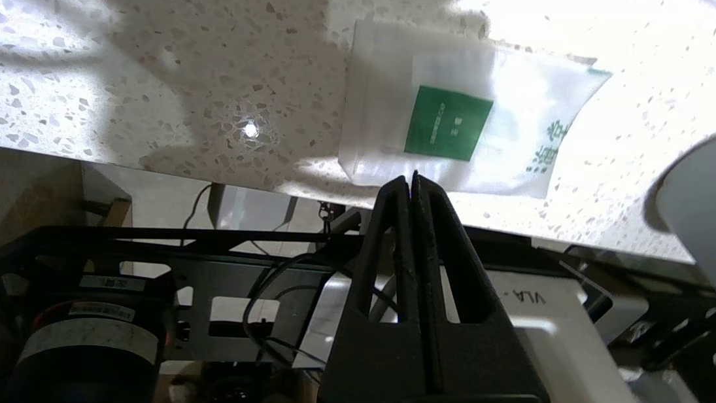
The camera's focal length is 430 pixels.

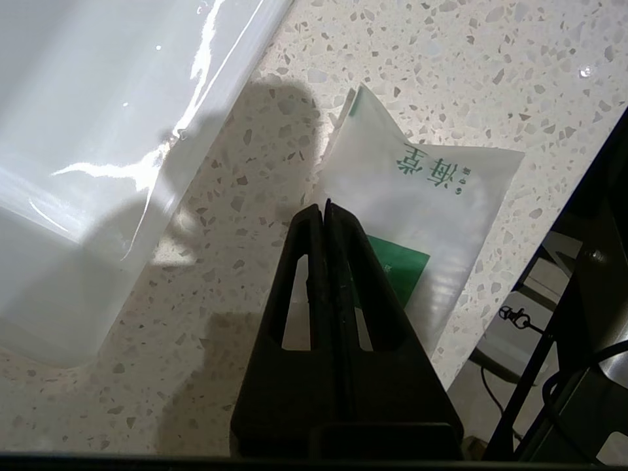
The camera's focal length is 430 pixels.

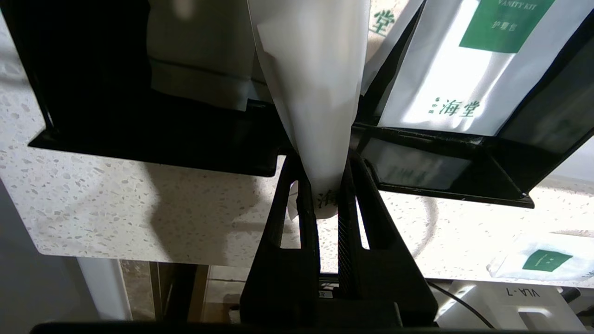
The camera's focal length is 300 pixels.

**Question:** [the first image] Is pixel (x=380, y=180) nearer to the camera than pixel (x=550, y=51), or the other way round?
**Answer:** Pixel (x=550, y=51)

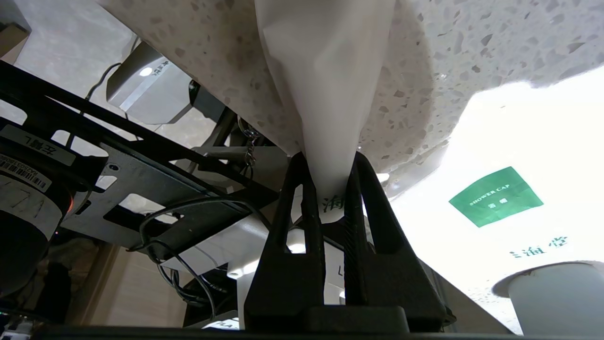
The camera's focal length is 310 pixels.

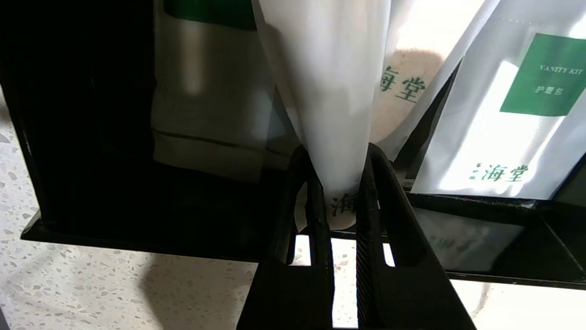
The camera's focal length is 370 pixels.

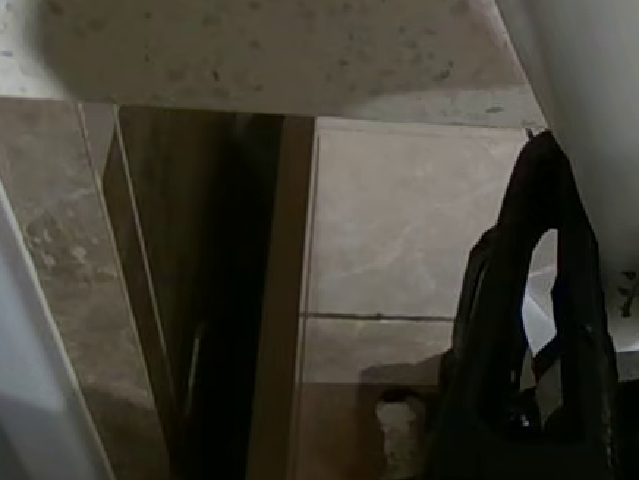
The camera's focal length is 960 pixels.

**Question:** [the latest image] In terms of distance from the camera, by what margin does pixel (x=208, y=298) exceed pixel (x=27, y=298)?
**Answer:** 44.9cm

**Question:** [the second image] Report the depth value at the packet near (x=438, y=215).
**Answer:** 14.3cm

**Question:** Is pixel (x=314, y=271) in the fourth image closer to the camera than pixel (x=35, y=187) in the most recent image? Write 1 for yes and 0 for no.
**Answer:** 1

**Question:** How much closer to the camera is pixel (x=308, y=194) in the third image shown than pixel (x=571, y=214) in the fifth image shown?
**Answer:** 4.4cm

